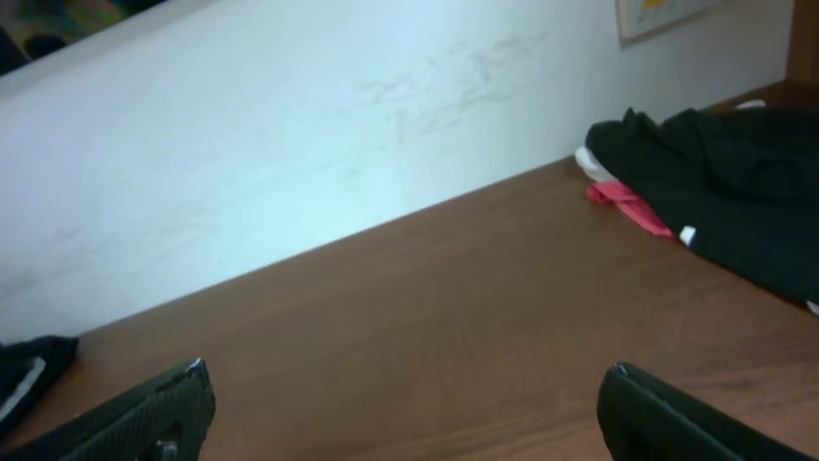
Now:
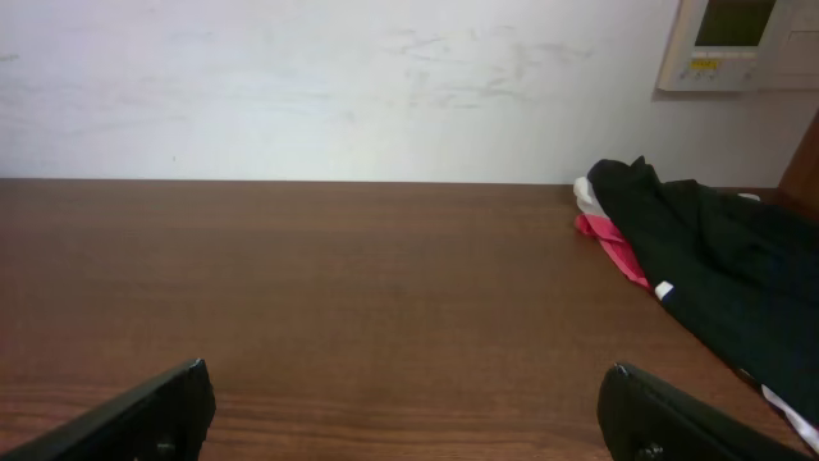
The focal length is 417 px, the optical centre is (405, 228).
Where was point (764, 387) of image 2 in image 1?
[809, 302]
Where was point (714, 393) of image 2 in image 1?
[760, 323]
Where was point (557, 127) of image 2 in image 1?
[541, 109]
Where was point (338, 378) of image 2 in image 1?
[417, 417]
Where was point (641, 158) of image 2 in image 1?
[630, 109]
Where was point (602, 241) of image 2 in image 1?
[618, 204]
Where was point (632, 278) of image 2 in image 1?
[656, 232]
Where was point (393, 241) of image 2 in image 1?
[428, 272]
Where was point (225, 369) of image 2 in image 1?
[323, 439]
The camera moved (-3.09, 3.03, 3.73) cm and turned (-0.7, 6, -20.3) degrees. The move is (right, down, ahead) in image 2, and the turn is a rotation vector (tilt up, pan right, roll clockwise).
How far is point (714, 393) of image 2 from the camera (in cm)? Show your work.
Same point in image 1: (760, 323)
Lens distortion: small
With the camera's turn undone = (760, 323) rotated by (0.7, -6, 20.3) degrees = (642, 412)
Disparity in x = 642 − 714 = -72 px
Pixels from centre = 642 − 405 = 237 px
Depth = (focal length × move right − pixels from centre × move ahead) / disparity = (417 × (-3.09) − 237 × 3.73) / (-72) = (-1288.53 − 884.01) / (-72) = -2172.54 / (-72) = 30.2 cm
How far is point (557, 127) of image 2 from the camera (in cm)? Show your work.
Same point in image 1: (541, 109)
Lens distortion: small
With the camera's turn undone = (541, 109) rotated by (0.7, -6, 20.3) degrees = (528, 153)
Disparity in x = 528 − 557 = -29 px
Pixels from centre = 528 − 405 = 123 px
Depth = (focal length × move right − pixels from centre × move ahead) / disparity = (417 × (-3.09) − 123 × 3.73) / (-29) = (-1288.53 − 458.79) / (-29) = -1747.32 / (-29) = 60.3 cm
